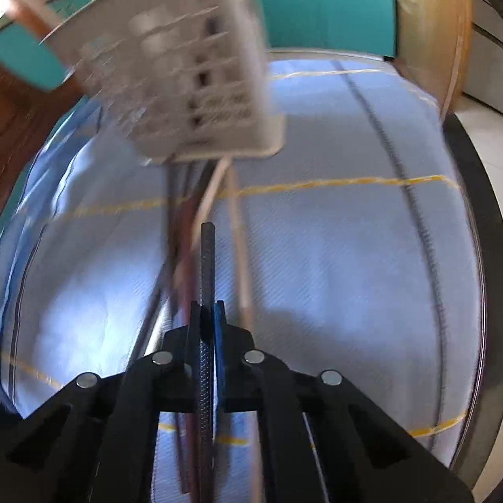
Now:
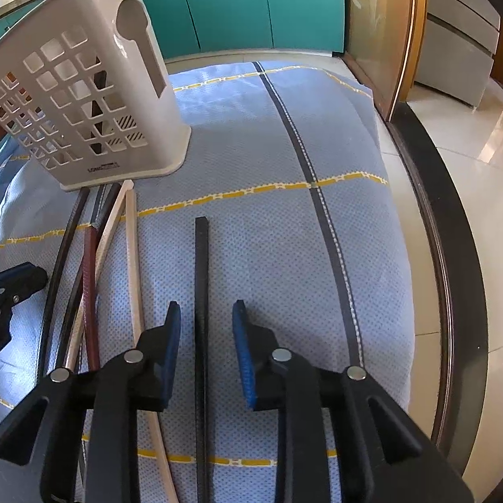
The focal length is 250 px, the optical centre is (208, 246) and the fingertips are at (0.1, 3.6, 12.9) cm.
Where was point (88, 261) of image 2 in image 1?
[184, 235]
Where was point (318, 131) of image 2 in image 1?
[403, 132]
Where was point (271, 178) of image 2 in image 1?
[367, 171]
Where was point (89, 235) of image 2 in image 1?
[182, 210]
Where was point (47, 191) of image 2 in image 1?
[121, 166]
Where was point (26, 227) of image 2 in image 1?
[96, 200]
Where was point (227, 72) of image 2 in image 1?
[309, 68]
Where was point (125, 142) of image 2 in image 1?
[231, 119]
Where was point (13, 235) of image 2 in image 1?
[81, 207]
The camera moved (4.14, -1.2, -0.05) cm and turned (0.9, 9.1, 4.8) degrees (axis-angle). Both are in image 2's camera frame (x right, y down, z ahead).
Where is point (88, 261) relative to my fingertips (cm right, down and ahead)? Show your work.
In image 1: (184, 235)
Lens distortion: too large to triangulate
Depth by eye ≈ 15.8 cm
Right of the camera ≈ -8.3 cm
Down from the camera ≈ 1.1 cm
From the fingertips = (right, down, depth) - fingertips = (-8.3, 1.1, 15.8) - (0.1, 3.6, 12.9) = (-8.4, -2.5, 2.9) cm
Between the fingers? no
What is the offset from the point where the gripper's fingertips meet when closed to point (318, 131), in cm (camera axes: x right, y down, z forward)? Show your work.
In image 1: (403, 132)
Lens distortion: too large to triangulate
Depth by eye ≈ 16.7 cm
Right of the camera ≈ 8.6 cm
Down from the camera ≈ -9.0 cm
From the fingertips = (right, down, depth) - fingertips = (8.6, -9.0, 16.7) - (0.1, 3.6, 12.9) = (8.5, -12.6, 3.8) cm
Between the fingers? no
